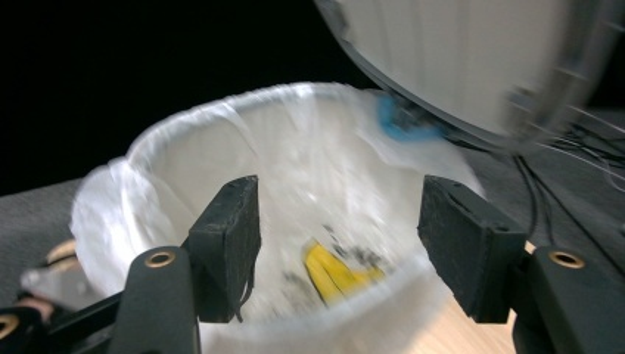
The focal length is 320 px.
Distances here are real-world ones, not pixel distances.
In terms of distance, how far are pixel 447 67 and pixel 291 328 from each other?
6.71 inches

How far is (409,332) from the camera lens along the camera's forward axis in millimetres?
205

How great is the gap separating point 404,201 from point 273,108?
13.4 centimetres

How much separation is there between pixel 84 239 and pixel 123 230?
3.8 cm

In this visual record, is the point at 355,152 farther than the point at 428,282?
Yes

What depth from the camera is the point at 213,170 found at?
274 mm

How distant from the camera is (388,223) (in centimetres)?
29.3

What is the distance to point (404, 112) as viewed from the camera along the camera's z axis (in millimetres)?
245

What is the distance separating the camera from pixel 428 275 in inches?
6.40

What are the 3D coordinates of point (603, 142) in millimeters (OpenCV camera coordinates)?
(1652, -195, 1802)

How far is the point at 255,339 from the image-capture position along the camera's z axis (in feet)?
0.431

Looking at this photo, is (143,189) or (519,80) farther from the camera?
(143,189)

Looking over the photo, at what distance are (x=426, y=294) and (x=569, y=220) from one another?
158.3cm

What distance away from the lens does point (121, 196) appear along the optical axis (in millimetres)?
175

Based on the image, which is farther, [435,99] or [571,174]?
[571,174]

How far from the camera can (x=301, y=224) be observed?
348 mm

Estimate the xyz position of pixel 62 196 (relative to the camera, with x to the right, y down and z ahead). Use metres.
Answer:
(-0.981, 0.080, 1.250)
